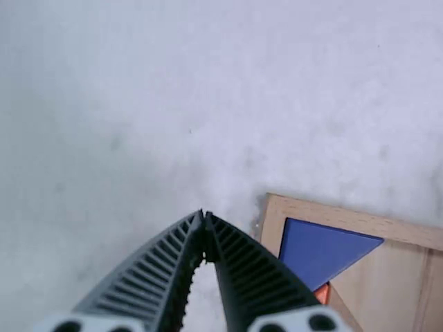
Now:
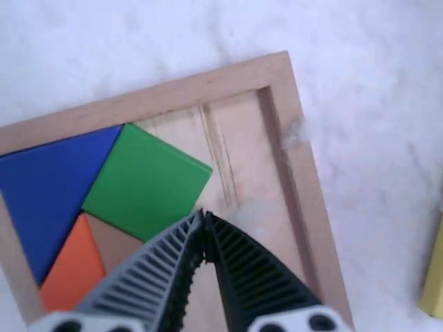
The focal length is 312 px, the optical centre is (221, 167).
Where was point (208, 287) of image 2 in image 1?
out of view
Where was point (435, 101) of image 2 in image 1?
out of view
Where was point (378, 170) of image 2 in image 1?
out of view
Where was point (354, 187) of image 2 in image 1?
out of view
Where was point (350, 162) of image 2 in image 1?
out of view
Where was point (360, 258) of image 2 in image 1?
out of view
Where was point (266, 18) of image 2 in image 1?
out of view
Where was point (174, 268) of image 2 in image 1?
on the gripper
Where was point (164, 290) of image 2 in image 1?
on the gripper
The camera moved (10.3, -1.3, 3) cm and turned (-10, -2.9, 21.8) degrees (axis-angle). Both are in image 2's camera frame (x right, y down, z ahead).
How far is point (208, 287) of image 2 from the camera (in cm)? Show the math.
Match in image 1: out of view, so can't triangulate
Depth by eye ~ 12.4 cm
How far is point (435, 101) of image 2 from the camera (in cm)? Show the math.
Match in image 1: out of view, so can't triangulate
Depth by eye ~ 12.1 cm
